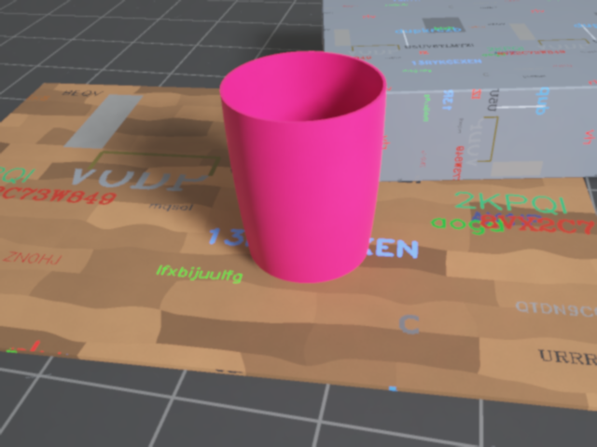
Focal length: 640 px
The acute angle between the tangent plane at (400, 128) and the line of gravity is 0°.
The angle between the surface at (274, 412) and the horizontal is 0°.
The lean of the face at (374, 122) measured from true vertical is 1°.
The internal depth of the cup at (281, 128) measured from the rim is 8.4 cm.
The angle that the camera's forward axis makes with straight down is 53°.
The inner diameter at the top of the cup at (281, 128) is 6.8 cm.
